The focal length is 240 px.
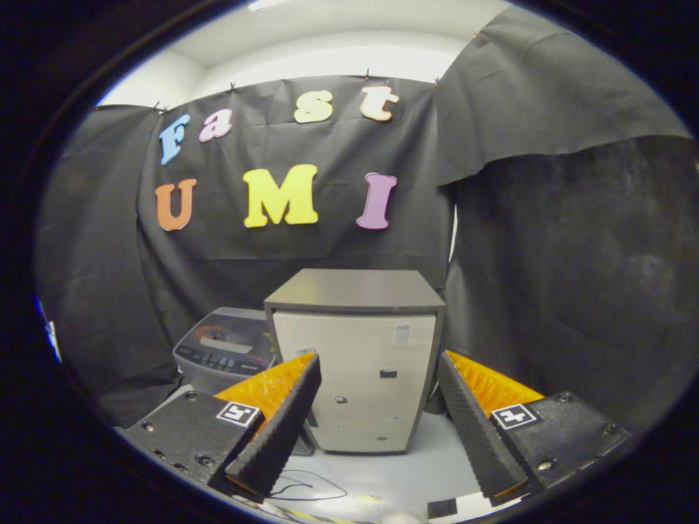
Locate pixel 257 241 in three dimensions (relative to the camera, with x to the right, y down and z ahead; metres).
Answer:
(-0.441, -0.108, 1.052)

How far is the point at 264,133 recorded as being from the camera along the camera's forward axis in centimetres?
93.2

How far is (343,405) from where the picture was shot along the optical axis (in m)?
0.51

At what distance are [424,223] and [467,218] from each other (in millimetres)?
216

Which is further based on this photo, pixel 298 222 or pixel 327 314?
pixel 298 222

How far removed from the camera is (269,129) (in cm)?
92.8

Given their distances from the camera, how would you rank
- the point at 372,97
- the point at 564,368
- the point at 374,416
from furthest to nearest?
1. the point at 372,97
2. the point at 374,416
3. the point at 564,368

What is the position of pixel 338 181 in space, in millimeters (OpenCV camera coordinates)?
(-57, -414, 1002)

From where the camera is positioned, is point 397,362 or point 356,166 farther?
point 356,166

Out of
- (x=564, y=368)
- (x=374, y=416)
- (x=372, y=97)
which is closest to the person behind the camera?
(x=564, y=368)

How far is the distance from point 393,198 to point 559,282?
0.81 meters

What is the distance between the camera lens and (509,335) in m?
0.58

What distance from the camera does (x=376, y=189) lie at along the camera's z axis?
101.3 cm

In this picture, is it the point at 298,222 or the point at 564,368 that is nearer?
the point at 564,368

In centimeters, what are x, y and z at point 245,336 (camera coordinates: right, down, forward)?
(-31.7, 24.8, 61.6)

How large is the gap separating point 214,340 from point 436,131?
52.44 inches

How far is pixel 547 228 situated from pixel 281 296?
638 mm

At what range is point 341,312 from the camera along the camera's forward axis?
17.42 inches

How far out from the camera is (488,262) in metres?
0.71

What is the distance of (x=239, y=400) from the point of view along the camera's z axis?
8.4 centimetres

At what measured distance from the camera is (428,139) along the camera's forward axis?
3.087 ft

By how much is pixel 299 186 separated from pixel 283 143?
0.28 metres

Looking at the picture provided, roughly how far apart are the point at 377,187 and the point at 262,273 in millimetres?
709
